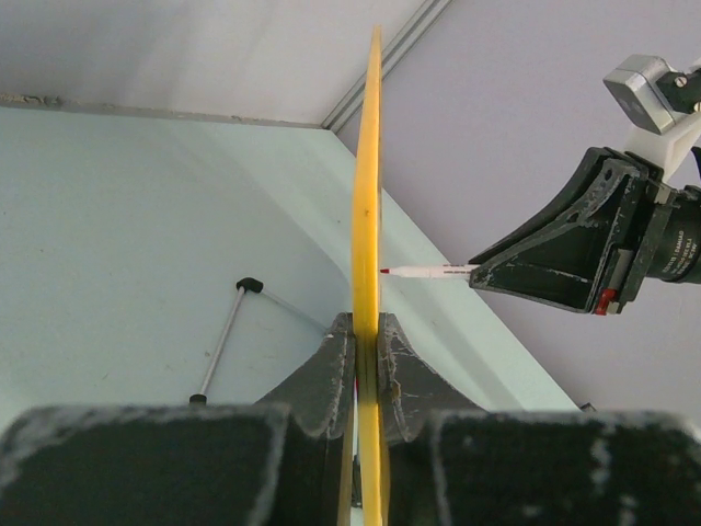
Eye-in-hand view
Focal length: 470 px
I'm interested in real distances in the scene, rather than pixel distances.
pixel (x=418, y=306) to pixel (x=289, y=225) dist ... 22 cm.
camera-to-pixel (x=431, y=205) distance ... 89 cm.
pixel (x=54, y=118) observed depth ... 41 cm.
sensor-to-pixel (x=608, y=22) distance ... 70 cm.
nearer to lens (pixel (x=475, y=476) / pixel (x=289, y=225)) ... Pixel (x=475, y=476).
closer to viewer pixel (x=15, y=312) vs pixel (x=418, y=306) ... Pixel (x=15, y=312).
pixel (x=15, y=312) to pixel (x=431, y=205) straight line ... 71 cm.
